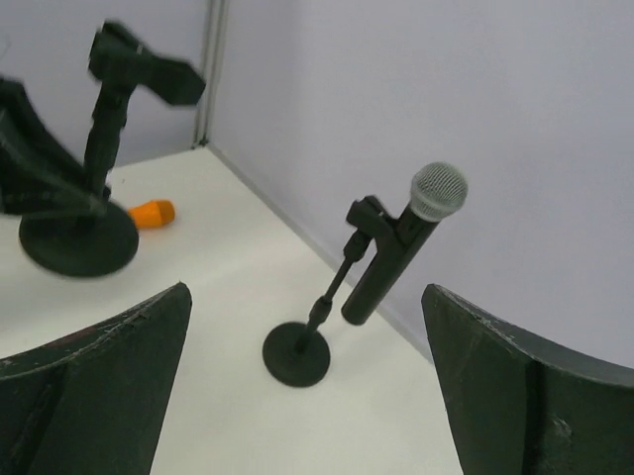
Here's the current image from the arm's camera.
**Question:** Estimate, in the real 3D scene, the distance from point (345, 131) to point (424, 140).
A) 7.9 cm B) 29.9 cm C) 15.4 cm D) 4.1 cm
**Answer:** C

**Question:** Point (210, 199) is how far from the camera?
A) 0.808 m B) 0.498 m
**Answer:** A

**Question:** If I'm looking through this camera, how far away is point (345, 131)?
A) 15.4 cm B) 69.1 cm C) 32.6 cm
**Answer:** B

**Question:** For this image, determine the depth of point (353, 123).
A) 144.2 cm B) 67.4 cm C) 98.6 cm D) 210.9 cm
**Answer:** B

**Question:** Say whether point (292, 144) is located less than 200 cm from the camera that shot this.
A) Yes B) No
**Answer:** A

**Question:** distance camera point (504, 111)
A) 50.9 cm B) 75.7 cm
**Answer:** A

